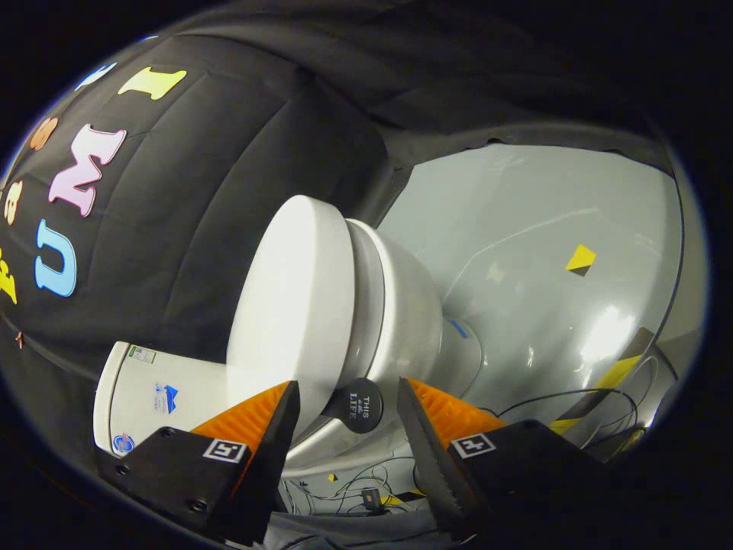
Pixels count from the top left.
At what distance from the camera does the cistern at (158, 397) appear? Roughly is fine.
25 centimetres
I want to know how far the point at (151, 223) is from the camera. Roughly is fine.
50 centimetres
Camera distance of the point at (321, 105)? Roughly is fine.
59 centimetres
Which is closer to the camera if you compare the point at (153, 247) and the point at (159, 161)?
the point at (159, 161)
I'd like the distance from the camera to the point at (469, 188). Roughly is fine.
48 centimetres
